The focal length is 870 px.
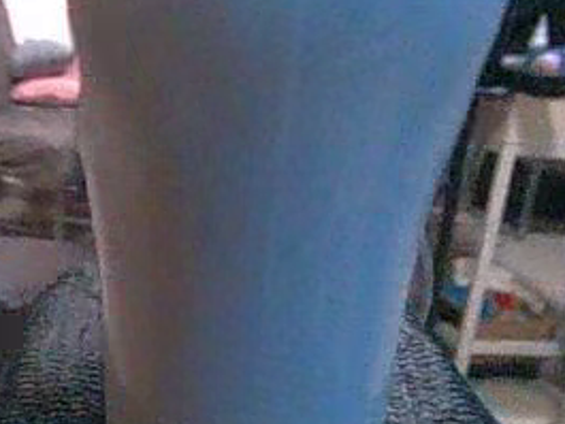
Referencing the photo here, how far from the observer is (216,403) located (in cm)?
5.5

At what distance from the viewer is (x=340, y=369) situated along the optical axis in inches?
2.22

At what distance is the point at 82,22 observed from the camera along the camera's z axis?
5.9 cm

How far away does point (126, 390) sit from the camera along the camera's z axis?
0.06 meters
